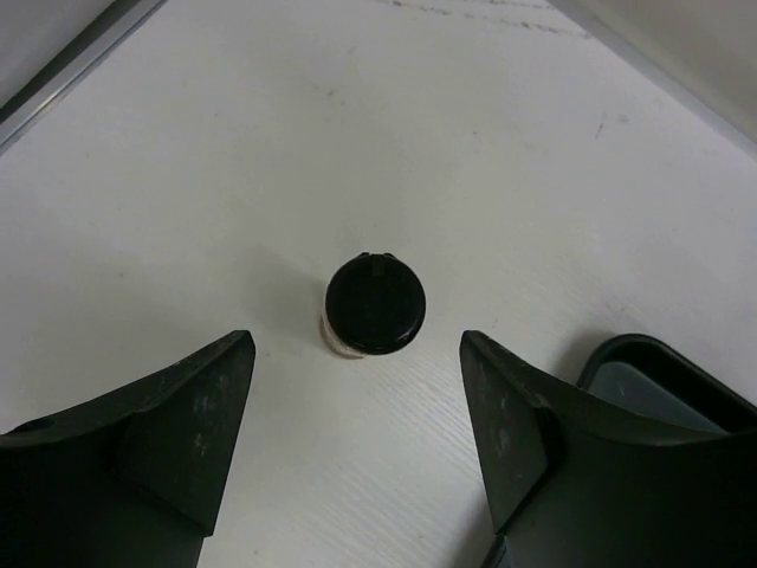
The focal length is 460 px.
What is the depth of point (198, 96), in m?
0.298
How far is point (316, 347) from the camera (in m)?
0.281
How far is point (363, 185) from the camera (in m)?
0.304
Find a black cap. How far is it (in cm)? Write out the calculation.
Pixel: (375, 304)
Edges: (322, 305), (425, 305)
Size in the image = 425 − 322 = 103 px
True size ≈ 4.1 cm
Distance = focal length × true size ÷ size in the image = 460 × 4.1 ÷ 103 = 18.3 cm
